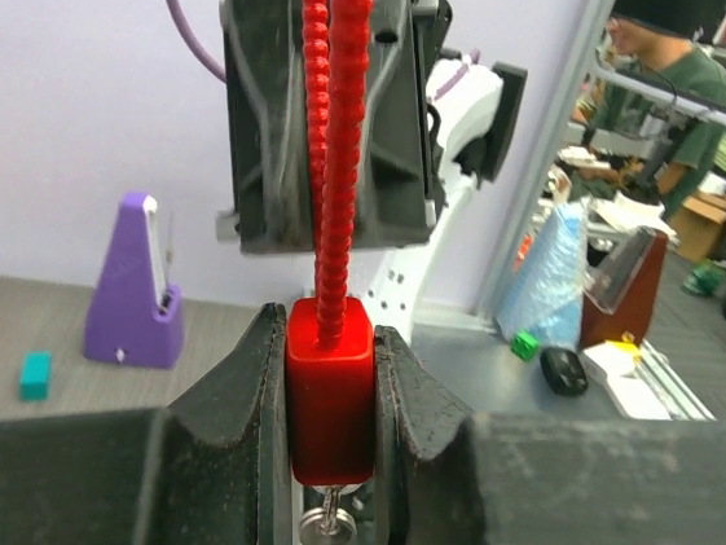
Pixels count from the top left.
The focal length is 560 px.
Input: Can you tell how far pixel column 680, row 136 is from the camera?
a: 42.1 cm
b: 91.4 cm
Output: b: 91.4 cm
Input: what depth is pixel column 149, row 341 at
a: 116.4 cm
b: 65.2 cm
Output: b: 65.2 cm
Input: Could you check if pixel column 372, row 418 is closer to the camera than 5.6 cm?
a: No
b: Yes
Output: a: No
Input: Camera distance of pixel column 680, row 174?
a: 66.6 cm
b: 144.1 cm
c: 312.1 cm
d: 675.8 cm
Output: b: 144.1 cm
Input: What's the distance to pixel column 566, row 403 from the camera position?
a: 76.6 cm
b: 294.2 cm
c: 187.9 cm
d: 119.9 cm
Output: a: 76.6 cm
